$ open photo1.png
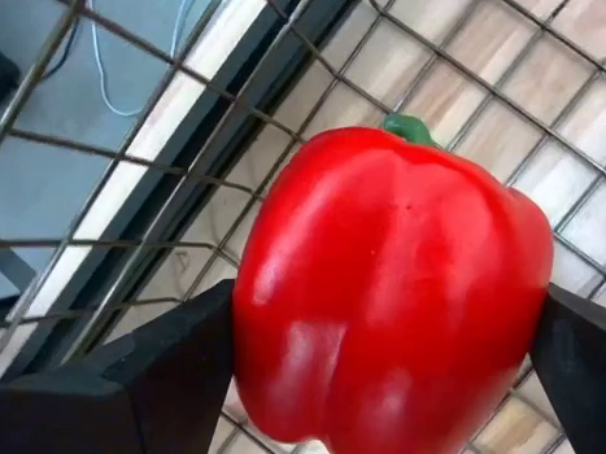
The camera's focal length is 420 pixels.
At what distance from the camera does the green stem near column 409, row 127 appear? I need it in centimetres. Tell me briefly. About 11.5 cm from the camera.
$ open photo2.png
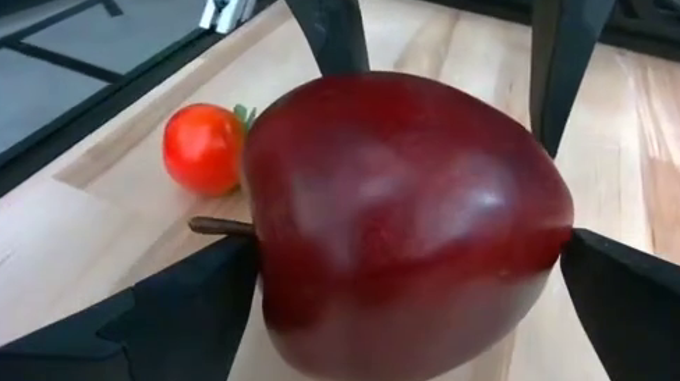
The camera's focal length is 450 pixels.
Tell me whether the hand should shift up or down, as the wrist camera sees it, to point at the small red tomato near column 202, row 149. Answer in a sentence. I'd say up.
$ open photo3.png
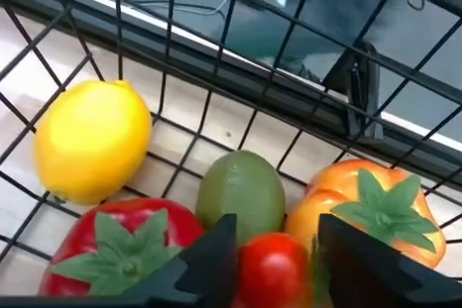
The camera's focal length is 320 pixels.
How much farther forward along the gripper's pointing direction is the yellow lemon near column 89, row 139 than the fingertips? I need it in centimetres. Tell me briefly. 4.9 cm or so.
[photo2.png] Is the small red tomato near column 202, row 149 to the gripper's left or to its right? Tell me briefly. The small red tomato near column 202, row 149? left.
